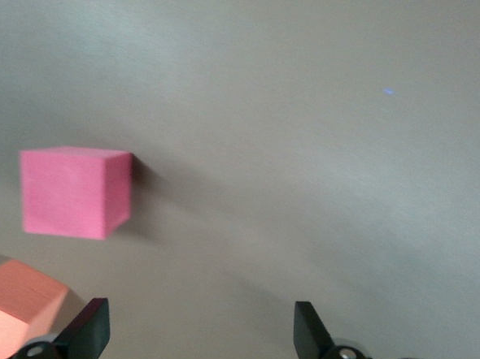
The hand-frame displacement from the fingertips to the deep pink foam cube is 9.3 centimeters left, 6.5 centimeters up and 6.3 centimeters forward.
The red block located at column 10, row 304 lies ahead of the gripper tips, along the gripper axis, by 8.5 centimeters.
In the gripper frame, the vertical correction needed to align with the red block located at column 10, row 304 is 3.2 centimeters down.
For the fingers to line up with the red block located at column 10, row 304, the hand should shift 16.0 centimeters left.
